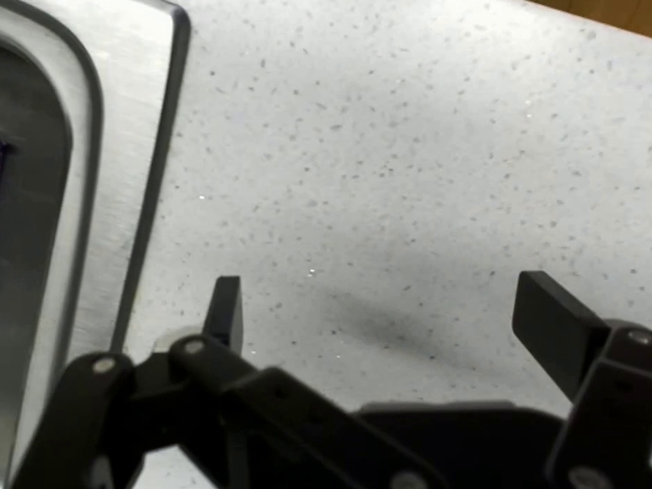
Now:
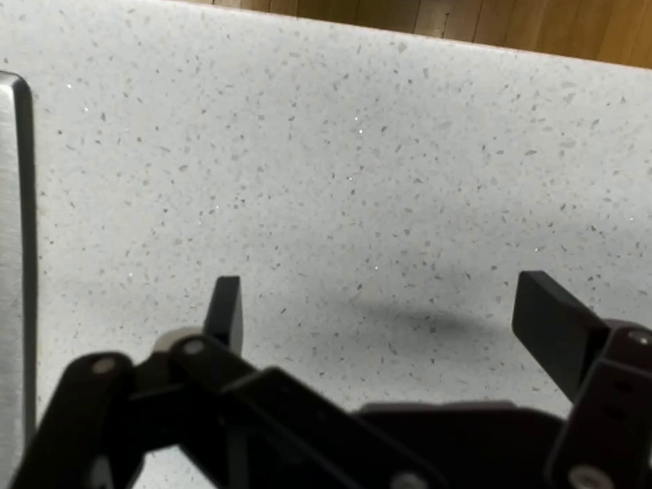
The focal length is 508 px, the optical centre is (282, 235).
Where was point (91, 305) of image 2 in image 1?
[205, 258]
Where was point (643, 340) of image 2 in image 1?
on the gripper
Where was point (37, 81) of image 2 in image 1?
[201, 16]
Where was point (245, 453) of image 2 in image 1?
on the gripper
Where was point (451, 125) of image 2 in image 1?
[622, 122]
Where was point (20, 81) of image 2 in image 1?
[182, 13]
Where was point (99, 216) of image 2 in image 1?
[235, 167]
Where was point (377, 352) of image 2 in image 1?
[497, 344]
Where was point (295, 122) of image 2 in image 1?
[463, 97]
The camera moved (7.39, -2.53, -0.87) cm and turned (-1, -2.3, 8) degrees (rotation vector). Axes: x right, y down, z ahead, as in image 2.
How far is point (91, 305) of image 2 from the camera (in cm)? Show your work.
Match in image 1: (205, 258)
Lens distortion: small
Without the rotation = (205, 258) rotated by (1, 2.3, -8) degrees = (229, 258)
Shift in x = 229 - 91 = 138 px
Pixels from centre = 229 - 282 = -53 px
Depth = (focal length * move right - pixels from centre * move ahead) / shift = (508 * 7.39 - (-53) * (-0.87)) / 138 = (3754.12 - 46.11) / 138 = 3708.01 / 138 = 26.9 cm
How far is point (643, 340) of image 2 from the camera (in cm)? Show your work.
Match in image 1: it moves with the camera, so can't triangulate
Estimated depth ≈ 11.1 cm
